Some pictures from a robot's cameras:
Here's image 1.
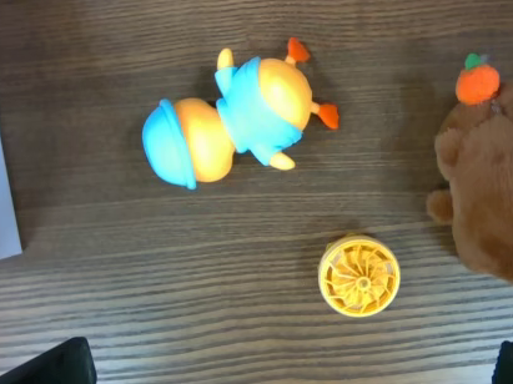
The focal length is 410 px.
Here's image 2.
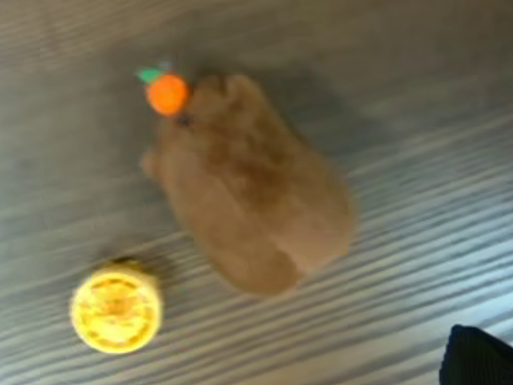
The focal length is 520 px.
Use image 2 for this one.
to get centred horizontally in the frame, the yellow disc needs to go right.
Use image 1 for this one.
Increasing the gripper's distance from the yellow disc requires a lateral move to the left.
